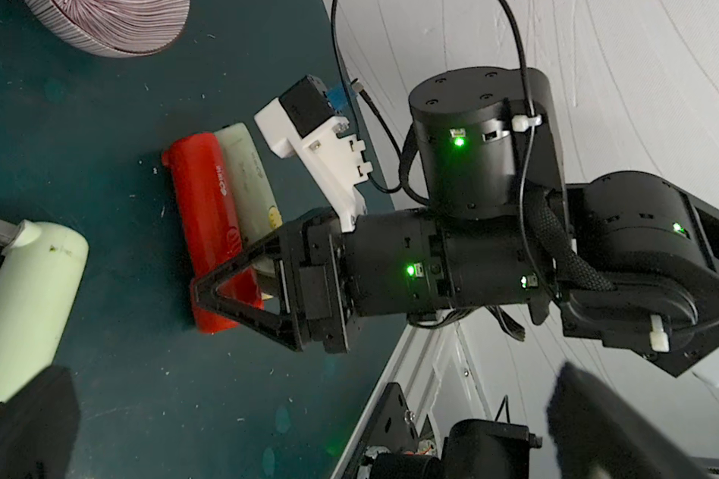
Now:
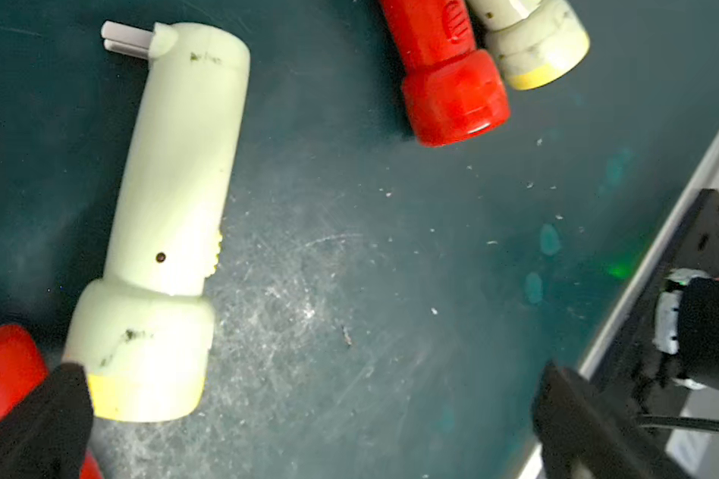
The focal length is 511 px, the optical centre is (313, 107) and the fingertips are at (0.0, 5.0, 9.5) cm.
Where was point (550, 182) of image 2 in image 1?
[286, 370]
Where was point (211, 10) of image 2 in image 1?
[56, 212]
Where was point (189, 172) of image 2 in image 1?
[31, 338]
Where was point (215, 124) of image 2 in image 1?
[57, 302]
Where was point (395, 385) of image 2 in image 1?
out of view
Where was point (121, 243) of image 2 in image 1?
out of view
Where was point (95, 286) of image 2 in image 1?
out of view
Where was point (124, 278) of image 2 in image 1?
out of view
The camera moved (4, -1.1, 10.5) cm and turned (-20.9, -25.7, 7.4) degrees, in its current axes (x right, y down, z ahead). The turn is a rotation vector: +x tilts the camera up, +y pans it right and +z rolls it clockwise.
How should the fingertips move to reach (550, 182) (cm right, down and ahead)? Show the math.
Match in image 1: (286, 370)
Lens distortion: small, but non-square pixels can throw off triangulation
Estimated depth: about 30.9 cm
Right of the camera: about 14.4 cm
Down from the camera: about 4.2 cm
Offset = (right, down, depth) - fingertips = (14.4, 4.2, 30.9) - (0.0, 5.0, 9.5) = (14.4, -0.8, 21.4) cm
Would the fingertips close on that exact spot? no
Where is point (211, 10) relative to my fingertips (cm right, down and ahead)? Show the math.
Match in image 1: (56, 212)
Lens distortion: small
Corrected for the turn = (56, 212) rotated by (20.9, 25.7, -7.4) degrees = (309, 34)
Shift in x = 309 - 211 = 98 px
Pixels from centre = 309 - 313 = -4 px
Depth = (focal length * move right - pixels from centre * move ahead) / shift = (511 * 4 - (-4) * 10.5) / 98 = (2044 - (-42)) / 98 = 2086 / 98 = 21.3 cm
Right of the camera: about -4.2 cm
Down from the camera: about -3.8 cm
Offset = (right, down, depth) - fingertips = (-4.2, -3.8, 21.3) - (0.0, 5.0, 9.5) = (-4.2, -8.8, 11.8) cm
Would the fingertips close on that exact spot? no
